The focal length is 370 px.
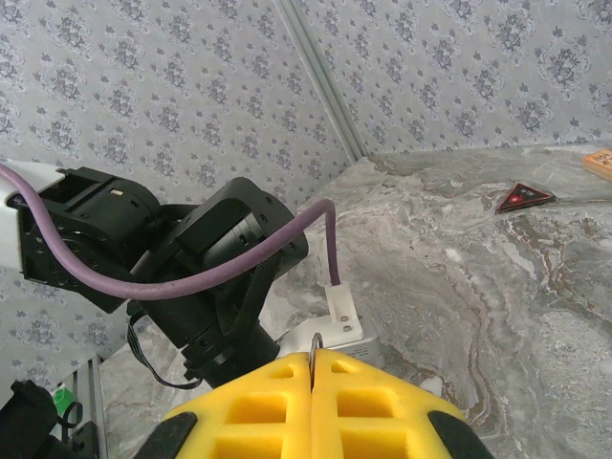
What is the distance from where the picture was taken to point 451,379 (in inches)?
12.51

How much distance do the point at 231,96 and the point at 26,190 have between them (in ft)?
2.023

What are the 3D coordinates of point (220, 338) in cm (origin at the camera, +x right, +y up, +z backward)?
(-5.7, -7.2, -24.7)

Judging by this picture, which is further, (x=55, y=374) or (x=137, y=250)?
(x=55, y=374)

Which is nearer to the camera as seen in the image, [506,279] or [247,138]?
[506,279]

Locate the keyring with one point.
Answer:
(316,335)

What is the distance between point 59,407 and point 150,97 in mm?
553

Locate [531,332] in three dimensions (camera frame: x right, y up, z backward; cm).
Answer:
(19.2, -8.8, -31.7)

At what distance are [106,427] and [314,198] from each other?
0.553 m

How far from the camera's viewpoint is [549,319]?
0.319 metres

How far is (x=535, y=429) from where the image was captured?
10.10 inches

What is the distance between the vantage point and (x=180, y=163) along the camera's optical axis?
2.449 ft

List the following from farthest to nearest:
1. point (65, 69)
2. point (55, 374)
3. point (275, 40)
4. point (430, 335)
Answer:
1. point (275, 40)
2. point (55, 374)
3. point (65, 69)
4. point (430, 335)

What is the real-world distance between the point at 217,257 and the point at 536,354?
10.42 inches

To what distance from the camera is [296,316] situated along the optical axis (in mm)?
501

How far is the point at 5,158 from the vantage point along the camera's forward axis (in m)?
0.601

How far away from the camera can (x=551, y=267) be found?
0.363 m

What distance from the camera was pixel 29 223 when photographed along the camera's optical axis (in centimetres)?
21.8
